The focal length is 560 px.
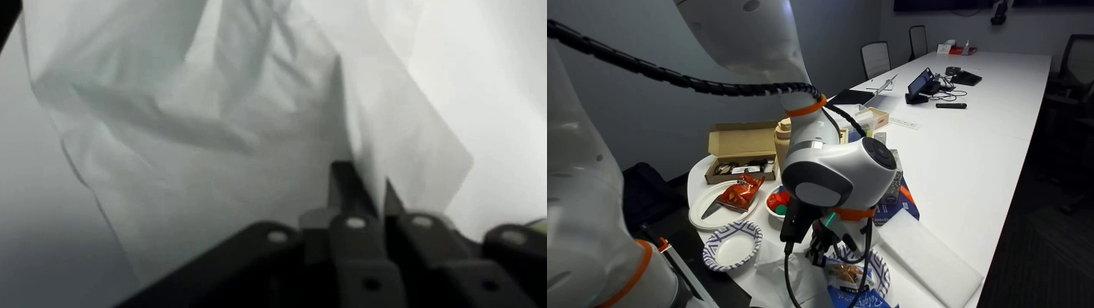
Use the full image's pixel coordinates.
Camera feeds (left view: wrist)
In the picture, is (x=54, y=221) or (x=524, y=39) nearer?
(x=54, y=221)

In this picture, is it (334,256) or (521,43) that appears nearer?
(334,256)

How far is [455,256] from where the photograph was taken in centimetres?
11.5

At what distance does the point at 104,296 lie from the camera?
190 millimetres

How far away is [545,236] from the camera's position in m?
0.12

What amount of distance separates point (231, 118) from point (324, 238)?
60 millimetres

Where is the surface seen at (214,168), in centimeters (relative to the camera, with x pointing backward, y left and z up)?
(-18.3, 2.0, -0.5)

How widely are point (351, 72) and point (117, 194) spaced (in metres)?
0.09

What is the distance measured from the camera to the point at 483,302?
0.312 feet

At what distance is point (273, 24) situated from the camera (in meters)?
0.17

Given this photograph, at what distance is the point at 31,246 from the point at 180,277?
10.4 cm

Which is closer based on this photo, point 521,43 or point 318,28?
point 318,28

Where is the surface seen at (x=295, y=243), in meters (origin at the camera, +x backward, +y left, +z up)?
(-0.119, -0.004, -0.019)

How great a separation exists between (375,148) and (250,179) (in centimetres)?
4.3

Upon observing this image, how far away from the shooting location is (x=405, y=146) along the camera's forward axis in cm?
16.8

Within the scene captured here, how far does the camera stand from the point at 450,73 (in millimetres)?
210

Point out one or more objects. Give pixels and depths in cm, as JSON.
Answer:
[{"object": "napkin", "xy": [219, 181], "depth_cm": 18.4}]

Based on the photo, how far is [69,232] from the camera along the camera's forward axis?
0.19 meters
